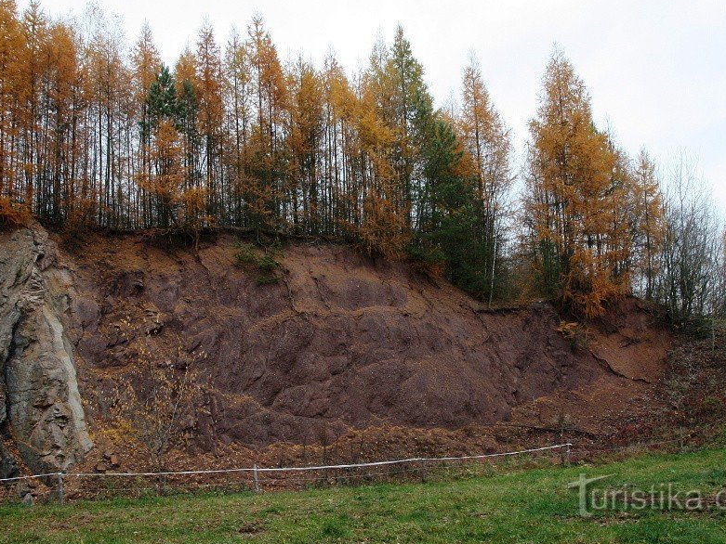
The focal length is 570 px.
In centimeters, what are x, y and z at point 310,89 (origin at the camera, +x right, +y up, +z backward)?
(-218, 753, -2370)

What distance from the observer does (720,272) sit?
28.3 m

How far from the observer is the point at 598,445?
796 inches

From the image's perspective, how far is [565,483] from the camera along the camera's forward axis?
1313cm

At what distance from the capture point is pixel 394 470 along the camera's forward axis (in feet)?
53.6

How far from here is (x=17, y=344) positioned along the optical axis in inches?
597

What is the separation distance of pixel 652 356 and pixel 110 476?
22942 mm

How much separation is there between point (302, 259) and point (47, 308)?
9.00 metres

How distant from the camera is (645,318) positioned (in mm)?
27475

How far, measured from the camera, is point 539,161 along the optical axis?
26799 millimetres

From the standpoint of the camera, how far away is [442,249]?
25.3 meters

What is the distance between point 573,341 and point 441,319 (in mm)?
6494

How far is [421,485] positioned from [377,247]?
1111 centimetres

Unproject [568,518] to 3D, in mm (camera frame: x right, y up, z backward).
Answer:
(3304, -3966, -9233)

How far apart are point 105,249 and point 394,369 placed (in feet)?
35.3

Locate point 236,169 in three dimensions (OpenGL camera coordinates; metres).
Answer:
(-5.18, 4.22, -23.61)

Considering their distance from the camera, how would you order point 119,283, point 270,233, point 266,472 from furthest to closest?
point 270,233
point 119,283
point 266,472

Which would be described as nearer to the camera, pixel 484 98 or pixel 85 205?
pixel 85 205

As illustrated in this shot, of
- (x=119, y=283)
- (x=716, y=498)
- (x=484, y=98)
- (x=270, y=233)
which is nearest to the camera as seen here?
(x=716, y=498)

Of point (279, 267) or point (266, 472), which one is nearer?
point (266, 472)

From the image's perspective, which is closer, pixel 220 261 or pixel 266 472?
pixel 266 472

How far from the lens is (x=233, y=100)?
78.4 feet

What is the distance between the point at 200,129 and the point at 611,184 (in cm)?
1849
